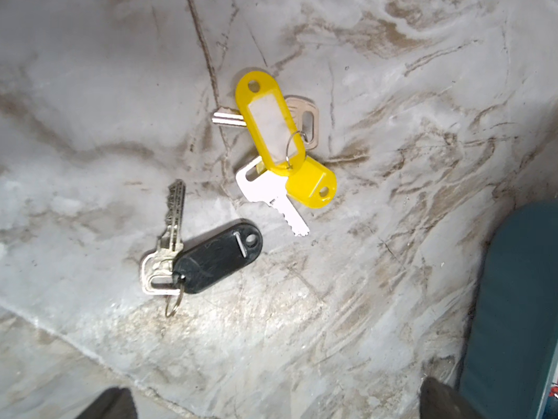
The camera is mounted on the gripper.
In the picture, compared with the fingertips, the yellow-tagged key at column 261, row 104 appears higher.
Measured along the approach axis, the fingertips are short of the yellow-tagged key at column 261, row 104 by 104 millimetres.
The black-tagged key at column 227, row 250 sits 93 millimetres from the gripper's fingertips.
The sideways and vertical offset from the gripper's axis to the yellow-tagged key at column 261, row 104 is 8 millimetres to the left and 52 millimetres up.
